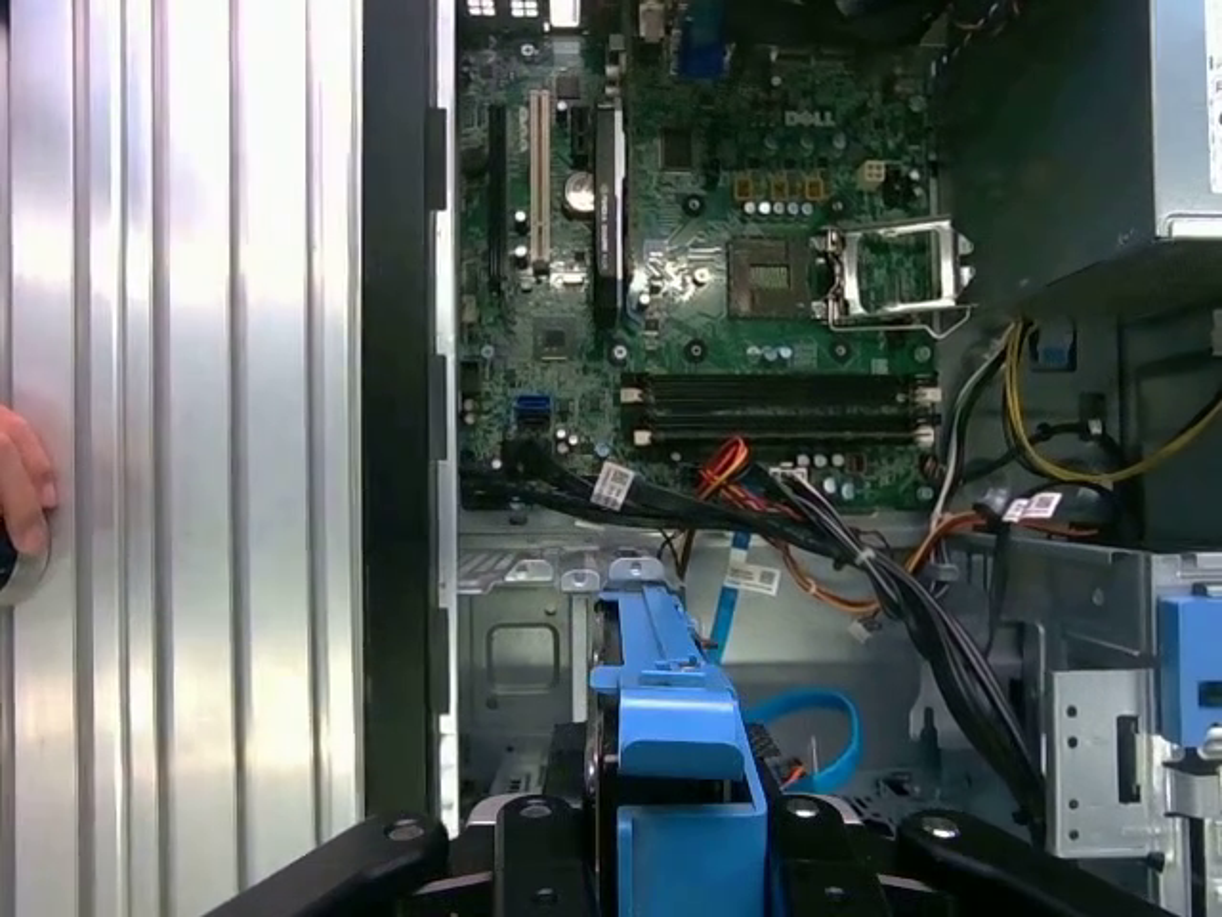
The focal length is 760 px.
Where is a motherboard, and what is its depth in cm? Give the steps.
Position in the image: (655, 182)
Endpoints: (698, 48), (698, 463)
Size in pixels = 463 − 48 = 415 px
Physical size ≈ 21.0 cm
Depth = focal length × physical size ÷ size in pixels = 760 × 21.0 ÷ 415 = 38.5 cm
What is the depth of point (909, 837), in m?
0.11
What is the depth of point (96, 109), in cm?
39.2
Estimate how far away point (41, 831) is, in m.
0.38
